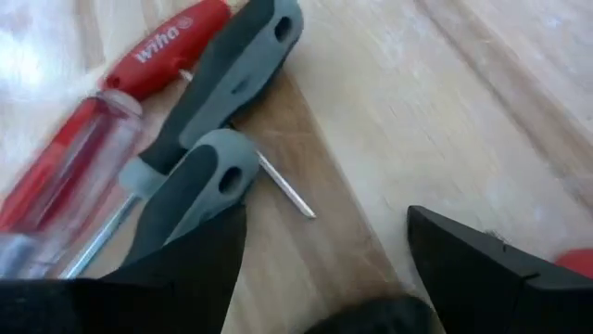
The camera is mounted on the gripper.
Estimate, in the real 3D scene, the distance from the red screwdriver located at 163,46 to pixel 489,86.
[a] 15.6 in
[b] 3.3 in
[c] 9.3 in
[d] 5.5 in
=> [d] 5.5 in
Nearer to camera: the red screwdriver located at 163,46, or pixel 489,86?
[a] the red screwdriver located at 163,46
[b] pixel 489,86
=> [b] pixel 489,86
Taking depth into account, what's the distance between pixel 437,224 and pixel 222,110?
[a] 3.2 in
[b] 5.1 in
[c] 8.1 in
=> [a] 3.2 in
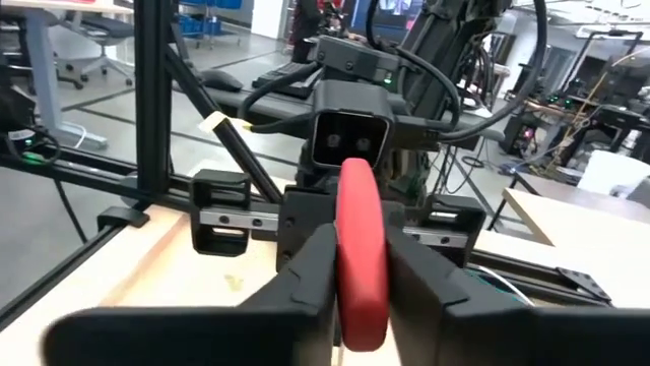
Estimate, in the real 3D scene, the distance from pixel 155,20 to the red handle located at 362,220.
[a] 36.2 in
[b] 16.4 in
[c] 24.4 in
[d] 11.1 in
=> [b] 16.4 in
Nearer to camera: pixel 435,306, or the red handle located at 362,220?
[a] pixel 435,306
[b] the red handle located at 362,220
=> [a] pixel 435,306
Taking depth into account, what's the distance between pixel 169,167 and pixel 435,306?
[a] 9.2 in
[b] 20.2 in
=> [b] 20.2 in
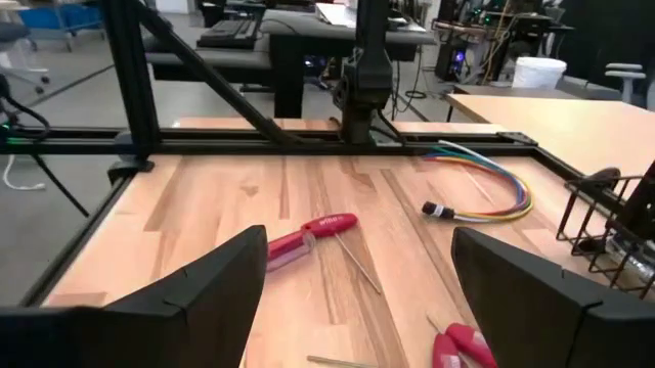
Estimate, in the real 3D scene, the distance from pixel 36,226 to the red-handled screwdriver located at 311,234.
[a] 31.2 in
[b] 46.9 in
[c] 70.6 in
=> [c] 70.6 in
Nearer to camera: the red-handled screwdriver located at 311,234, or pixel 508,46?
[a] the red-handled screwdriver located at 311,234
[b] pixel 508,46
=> [a] the red-handled screwdriver located at 311,234
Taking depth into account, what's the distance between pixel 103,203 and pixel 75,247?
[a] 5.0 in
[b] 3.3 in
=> [b] 3.3 in
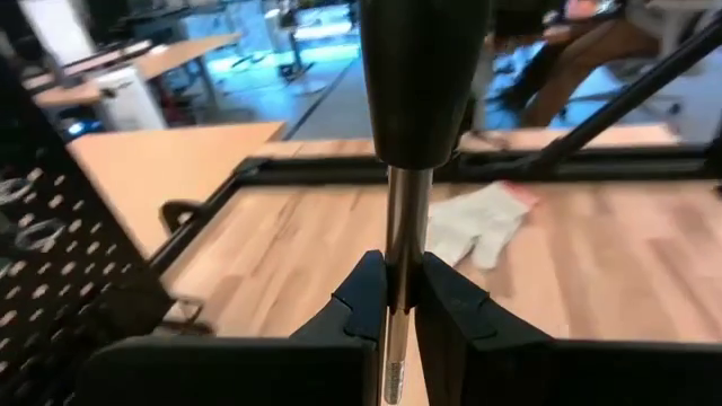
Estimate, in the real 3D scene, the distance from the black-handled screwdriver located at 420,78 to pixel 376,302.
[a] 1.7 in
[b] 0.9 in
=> [a] 1.7 in
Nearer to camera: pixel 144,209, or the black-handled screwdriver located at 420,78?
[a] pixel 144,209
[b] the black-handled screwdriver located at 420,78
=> [b] the black-handled screwdriver located at 420,78
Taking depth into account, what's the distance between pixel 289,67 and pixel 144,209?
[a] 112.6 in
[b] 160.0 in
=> [b] 160.0 in
